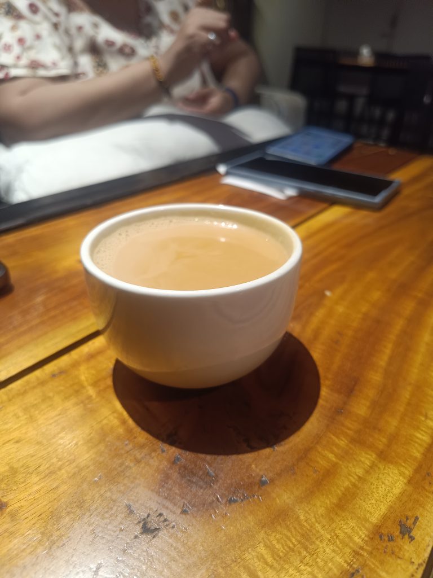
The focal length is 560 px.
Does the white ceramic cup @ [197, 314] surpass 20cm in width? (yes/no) No.
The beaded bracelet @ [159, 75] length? It measures roughly 5.2cm.
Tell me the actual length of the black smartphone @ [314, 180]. Around 16.3cm, longest side.
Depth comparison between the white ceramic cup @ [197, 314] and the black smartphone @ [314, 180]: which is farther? That would be the black smartphone.
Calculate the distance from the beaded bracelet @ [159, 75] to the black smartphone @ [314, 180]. About 23.1cm.
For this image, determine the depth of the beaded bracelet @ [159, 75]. Somewhere near 62.1cm.
